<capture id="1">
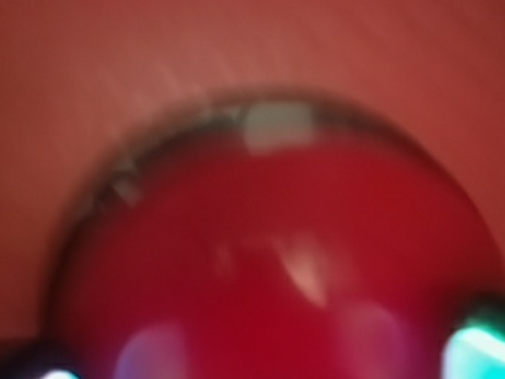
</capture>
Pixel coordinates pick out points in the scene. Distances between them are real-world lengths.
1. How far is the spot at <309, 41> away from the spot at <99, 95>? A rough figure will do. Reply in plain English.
Measured point to point, the spot at <309, 41> and the spot at <99, 95> are 42 mm apart.
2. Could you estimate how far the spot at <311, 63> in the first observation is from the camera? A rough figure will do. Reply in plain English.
The spot at <311, 63> in the first observation sits 95 mm from the camera.
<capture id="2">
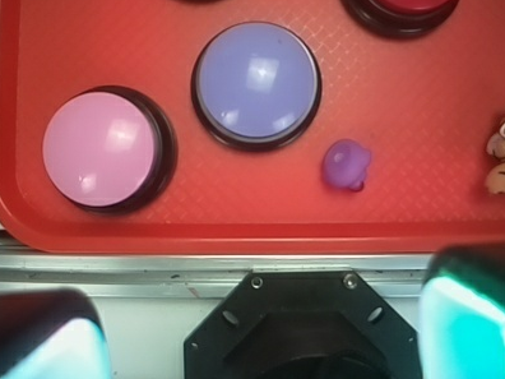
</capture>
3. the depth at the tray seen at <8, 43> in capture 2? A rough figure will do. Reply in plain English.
The estimated depth of the tray seen at <8, 43> in capture 2 from the camera is 267 mm.
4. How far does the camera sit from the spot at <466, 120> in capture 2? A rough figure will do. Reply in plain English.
In camera coordinates, the spot at <466, 120> in capture 2 has a depth of 272 mm.
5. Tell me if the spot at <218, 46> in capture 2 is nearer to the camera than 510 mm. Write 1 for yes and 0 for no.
1
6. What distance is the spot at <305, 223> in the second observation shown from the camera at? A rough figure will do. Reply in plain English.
The photo places the spot at <305, 223> in the second observation shown at a depth of 273 mm.
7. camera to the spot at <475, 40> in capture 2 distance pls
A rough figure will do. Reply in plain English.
The camera is separated from the spot at <475, 40> in capture 2 by 270 mm.
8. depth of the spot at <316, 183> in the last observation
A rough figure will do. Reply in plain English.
The distance from the camera to the spot at <316, 183> in the last observation is 273 mm.
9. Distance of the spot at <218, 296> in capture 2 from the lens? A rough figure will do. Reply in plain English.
As far as I can tell, the spot at <218, 296> in capture 2 is 276 mm from the camera.
